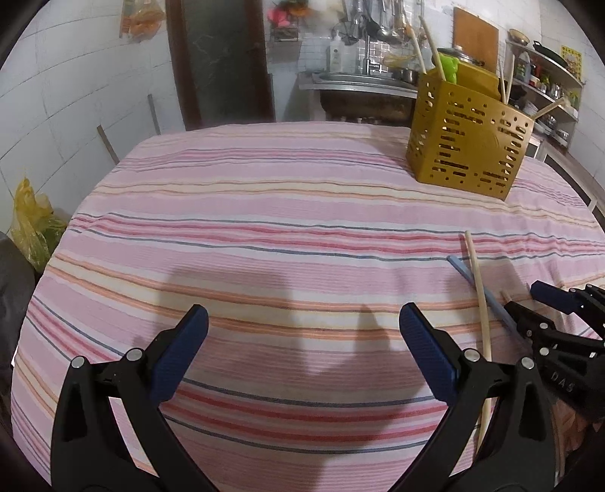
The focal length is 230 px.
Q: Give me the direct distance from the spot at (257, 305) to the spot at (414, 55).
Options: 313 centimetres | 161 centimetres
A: 161 centimetres
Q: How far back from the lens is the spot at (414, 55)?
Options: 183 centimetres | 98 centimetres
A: 98 centimetres
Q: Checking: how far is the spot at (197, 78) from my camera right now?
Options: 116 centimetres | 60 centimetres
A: 116 centimetres
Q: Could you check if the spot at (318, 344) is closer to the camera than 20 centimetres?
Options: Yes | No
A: Yes
